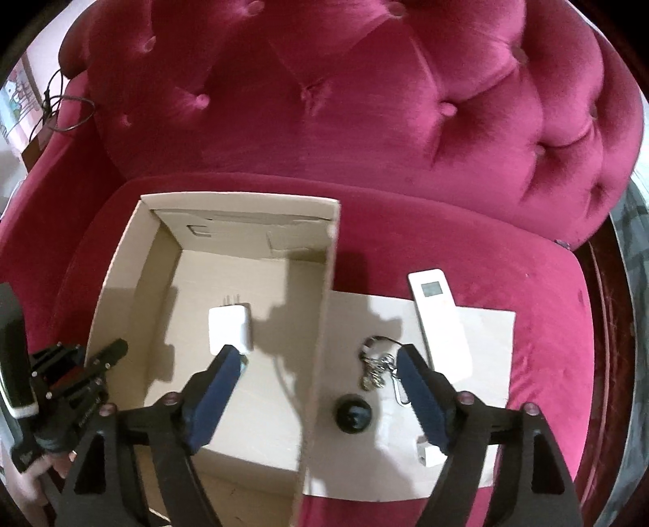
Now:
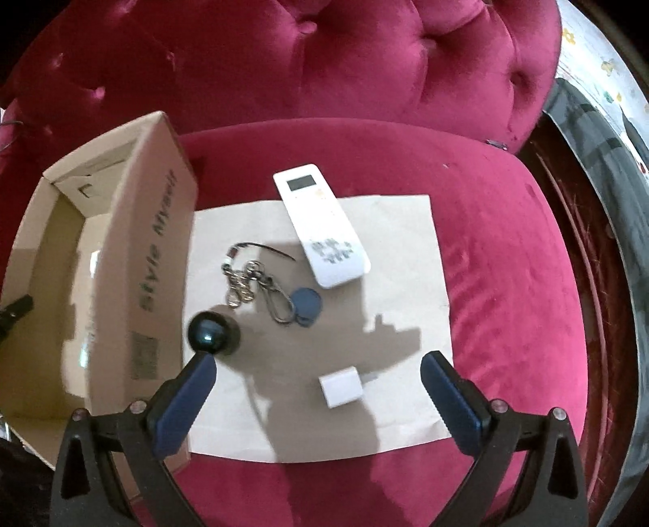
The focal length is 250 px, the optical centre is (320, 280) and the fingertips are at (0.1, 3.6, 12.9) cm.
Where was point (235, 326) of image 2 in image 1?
[370, 407]
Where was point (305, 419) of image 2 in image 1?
[403, 472]
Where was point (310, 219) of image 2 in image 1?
[438, 325]
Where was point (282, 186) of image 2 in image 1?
[417, 289]
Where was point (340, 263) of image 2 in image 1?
[455, 368]
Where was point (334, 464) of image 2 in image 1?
[414, 502]
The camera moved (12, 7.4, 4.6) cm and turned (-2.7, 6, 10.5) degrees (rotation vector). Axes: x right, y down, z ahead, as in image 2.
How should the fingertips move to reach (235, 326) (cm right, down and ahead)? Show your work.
Match in image 1: (370, 407)
Lens distortion: too large to triangulate
Depth ≈ 19.8 cm
Right of the camera ≈ -7.2 cm
Down from the camera ≈ 3.8 cm
From the fingertips = (right, down, depth) − fingertips = (-7.2, 3.8, 19.8) − (0.1, 3.6, 12.9) = (-7.3, 0.2, 6.9) cm
Between the fingers? no
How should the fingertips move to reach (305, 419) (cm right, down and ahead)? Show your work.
Match in image 1: (403, 472)
Lens distortion: too large to triangulate
Depth ≈ 18.2 cm
Right of the camera ≈ -1.3 cm
Down from the camera ≈ 11.4 cm
From the fingertips = (right, down, depth) − fingertips = (-1.3, 11.4, 18.2) − (0.1, 3.6, 12.9) = (-1.4, 7.8, 5.3) cm
Between the fingers? no
